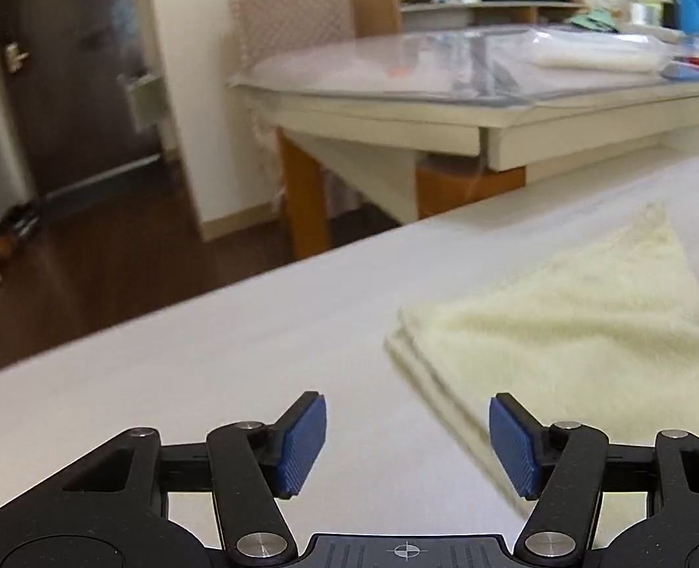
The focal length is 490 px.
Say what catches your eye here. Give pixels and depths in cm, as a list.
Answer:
- white table (175, 377): 28.4 cm

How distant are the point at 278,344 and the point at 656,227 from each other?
0.980 ft

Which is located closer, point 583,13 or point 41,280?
point 583,13

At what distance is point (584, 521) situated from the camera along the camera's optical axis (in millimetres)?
62

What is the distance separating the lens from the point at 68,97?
2.55 metres

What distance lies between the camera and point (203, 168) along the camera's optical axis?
69.26 inches

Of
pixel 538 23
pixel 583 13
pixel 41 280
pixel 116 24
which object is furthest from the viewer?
pixel 116 24

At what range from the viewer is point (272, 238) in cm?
183.2

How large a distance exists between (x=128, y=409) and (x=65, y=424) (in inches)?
1.87

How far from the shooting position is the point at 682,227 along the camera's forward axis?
0.34 meters

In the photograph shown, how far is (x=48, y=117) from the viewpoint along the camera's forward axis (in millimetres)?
2556

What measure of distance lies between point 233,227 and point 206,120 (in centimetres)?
44.4

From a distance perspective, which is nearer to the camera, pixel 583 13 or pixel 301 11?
pixel 583 13

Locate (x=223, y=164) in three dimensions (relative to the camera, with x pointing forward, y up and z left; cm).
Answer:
(177.6, 44.6, 48.2)

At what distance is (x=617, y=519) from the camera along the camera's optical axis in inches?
6.14

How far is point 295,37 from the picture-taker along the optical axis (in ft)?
4.95

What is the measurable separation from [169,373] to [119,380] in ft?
0.12

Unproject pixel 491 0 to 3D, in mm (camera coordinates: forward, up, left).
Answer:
(1530, 1050, -497)
